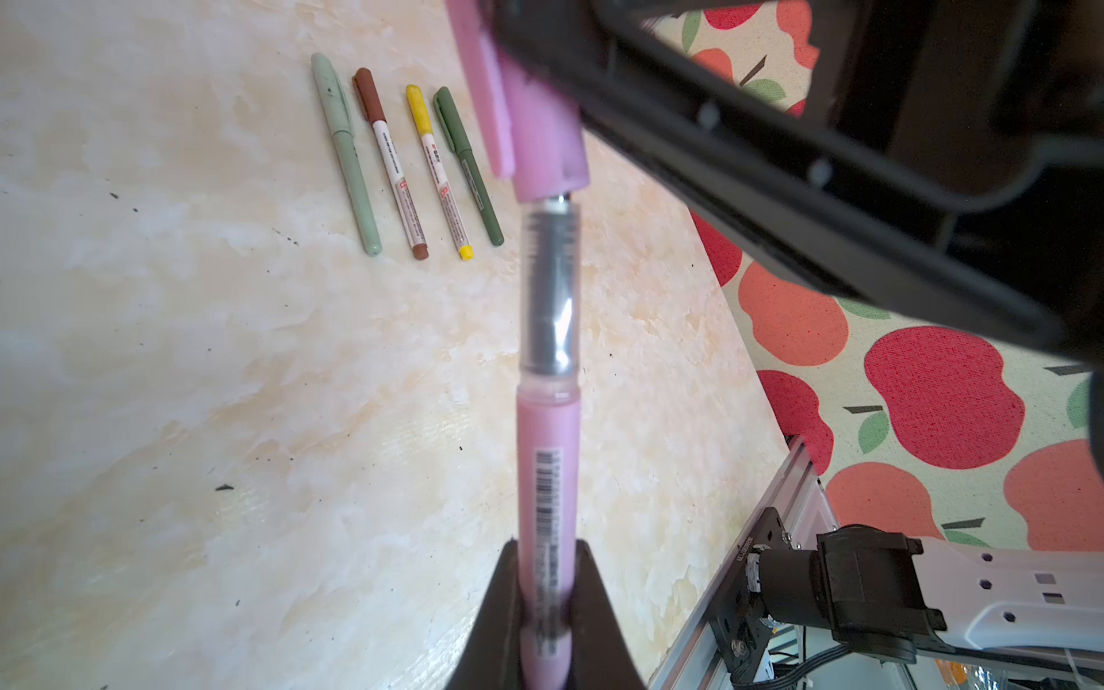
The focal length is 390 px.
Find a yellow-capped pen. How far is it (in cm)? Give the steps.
Position in the image: (416, 99)
Edges: (410, 84), (467, 260)
Size in pixels = sqrt((467 - 410)^2 + (260 - 84)^2) = 185 px
True size: about 14.4 cm
Depth = focal length * true size / size in pixels = 390 * 14.4 / 185 = 30.4 cm
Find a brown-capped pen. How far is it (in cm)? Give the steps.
Position in the image: (365, 84)
Edges: (359, 69), (424, 258)
Size in pixels = sqrt((424 - 359)^2 + (258 - 69)^2) = 200 px
True size: about 14.2 cm
Depth = focal length * true size / size in pixels = 390 * 14.2 / 200 = 27.7 cm
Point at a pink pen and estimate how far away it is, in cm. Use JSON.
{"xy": [531, 125], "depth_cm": 5.7}
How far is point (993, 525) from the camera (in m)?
0.507
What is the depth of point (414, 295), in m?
0.265
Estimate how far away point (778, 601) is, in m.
0.374
